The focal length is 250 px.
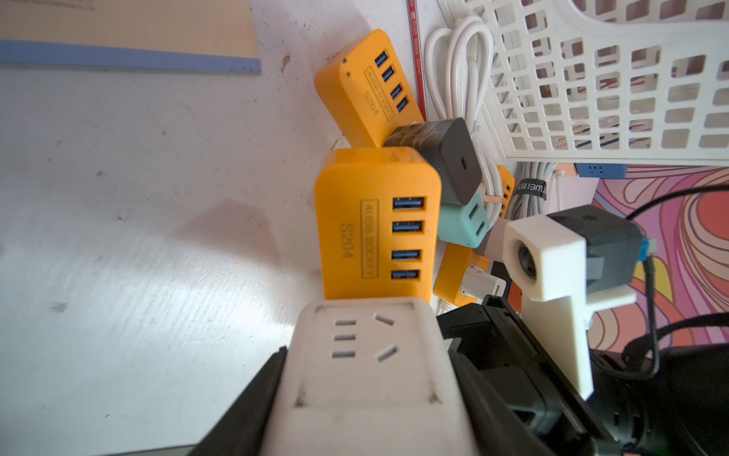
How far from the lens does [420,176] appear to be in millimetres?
95

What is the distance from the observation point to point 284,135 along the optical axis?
0.167m

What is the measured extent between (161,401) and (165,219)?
104 mm

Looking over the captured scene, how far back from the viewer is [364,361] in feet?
0.267

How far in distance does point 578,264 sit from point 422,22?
21.5 centimetres

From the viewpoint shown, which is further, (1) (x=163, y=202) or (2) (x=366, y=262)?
(1) (x=163, y=202)

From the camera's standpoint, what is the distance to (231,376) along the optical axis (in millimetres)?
176

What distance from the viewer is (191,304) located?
15.3cm

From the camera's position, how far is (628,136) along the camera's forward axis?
23.2 centimetres

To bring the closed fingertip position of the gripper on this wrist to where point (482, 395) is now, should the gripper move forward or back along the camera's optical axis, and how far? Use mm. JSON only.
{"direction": "back", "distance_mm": 25}

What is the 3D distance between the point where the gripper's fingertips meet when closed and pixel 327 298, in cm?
3.2

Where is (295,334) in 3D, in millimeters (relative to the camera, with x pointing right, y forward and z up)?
(-25, 91, -37)

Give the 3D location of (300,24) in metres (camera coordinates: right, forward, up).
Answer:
(-0.041, 0.160, 0.118)

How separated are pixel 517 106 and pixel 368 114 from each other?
195 mm

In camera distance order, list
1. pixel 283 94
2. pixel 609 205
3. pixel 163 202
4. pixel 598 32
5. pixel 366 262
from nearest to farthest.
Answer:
pixel 366 262
pixel 163 202
pixel 283 94
pixel 598 32
pixel 609 205

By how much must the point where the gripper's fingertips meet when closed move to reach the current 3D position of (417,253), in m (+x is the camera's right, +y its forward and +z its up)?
(0.022, 0.014, 0.039)

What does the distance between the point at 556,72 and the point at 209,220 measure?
0.973ft

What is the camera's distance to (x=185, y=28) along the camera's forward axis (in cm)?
12.7

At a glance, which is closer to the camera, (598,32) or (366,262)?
(366,262)

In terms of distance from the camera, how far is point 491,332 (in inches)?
6.91

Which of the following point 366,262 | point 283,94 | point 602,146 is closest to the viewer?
point 366,262

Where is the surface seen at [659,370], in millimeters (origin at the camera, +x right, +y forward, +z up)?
(181, 156, -84)

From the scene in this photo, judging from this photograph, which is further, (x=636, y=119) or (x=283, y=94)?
(x=636, y=119)

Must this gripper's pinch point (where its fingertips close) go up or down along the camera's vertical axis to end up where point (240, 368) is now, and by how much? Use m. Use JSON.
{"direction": "down", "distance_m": 0.044}

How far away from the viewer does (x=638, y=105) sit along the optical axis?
0.214 meters

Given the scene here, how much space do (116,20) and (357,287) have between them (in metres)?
0.155

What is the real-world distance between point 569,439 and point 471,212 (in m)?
0.124
